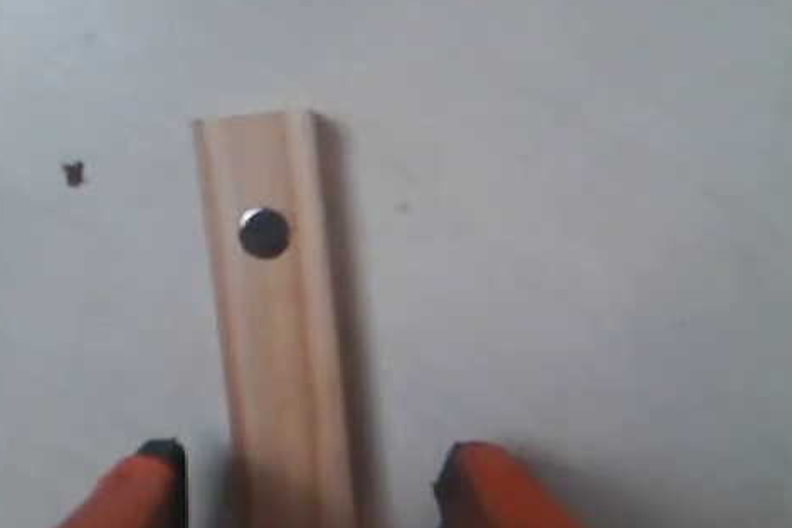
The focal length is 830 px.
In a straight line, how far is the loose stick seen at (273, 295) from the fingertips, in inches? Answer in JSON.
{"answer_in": 1.2}
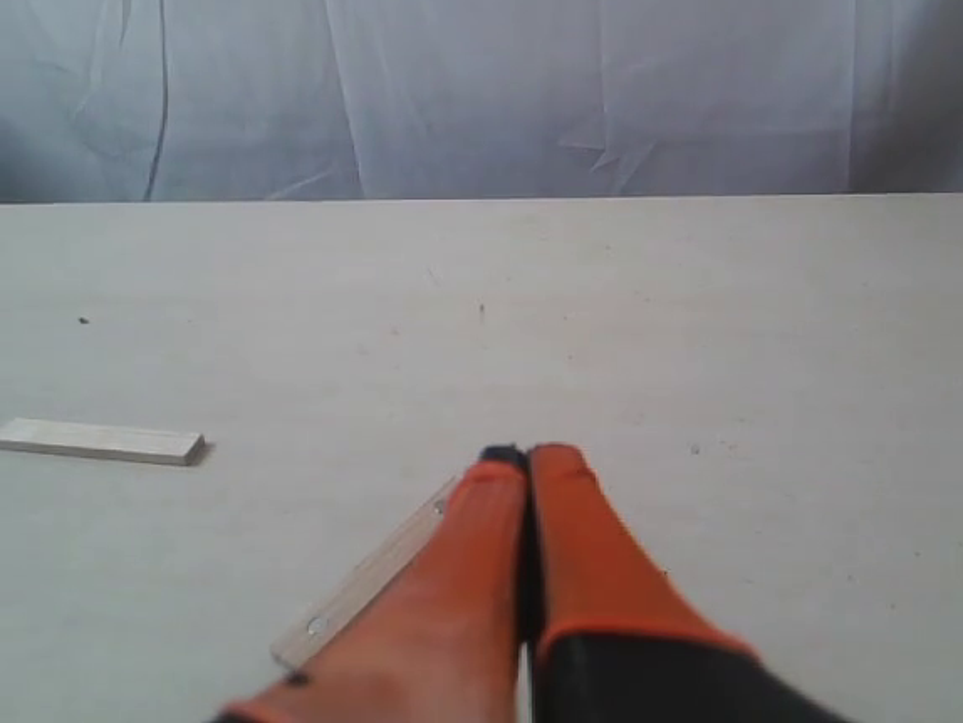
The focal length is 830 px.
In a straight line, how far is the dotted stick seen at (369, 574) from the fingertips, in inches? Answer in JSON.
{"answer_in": 10.5}
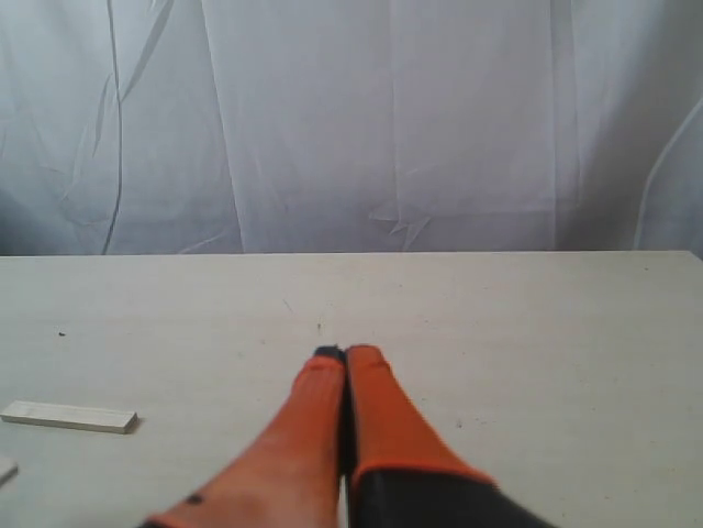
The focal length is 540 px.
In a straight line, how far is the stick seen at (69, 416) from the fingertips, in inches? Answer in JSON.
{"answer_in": 16.2}
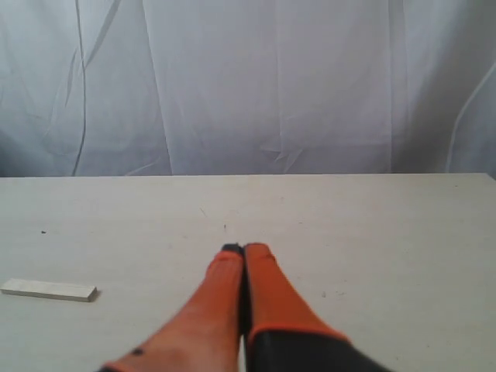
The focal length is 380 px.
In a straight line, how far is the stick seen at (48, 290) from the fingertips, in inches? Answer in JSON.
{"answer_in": 16.2}
